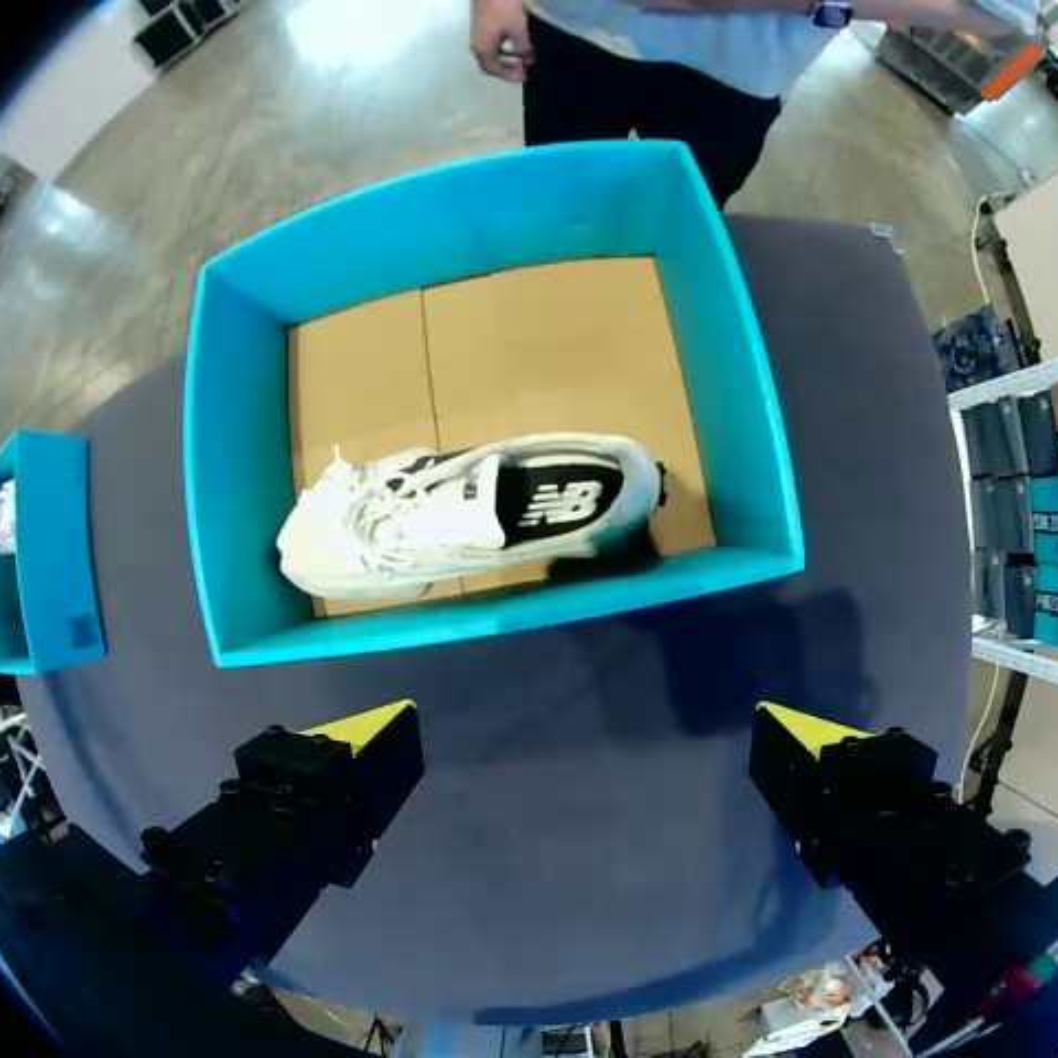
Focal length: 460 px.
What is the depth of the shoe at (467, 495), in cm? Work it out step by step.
Physical span ≈ 7.2 cm
Edge pixels: (463, 450), (474, 571)
Span in the image = sqrt((474 - 463)^2 + (571 - 450)^2) = 121 px
Depth = focal length * physical span / span in the image = 460 * 7.2 / 121 = 27.4 cm
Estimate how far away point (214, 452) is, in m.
0.245
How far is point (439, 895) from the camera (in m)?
0.374
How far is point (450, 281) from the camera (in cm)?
35.5
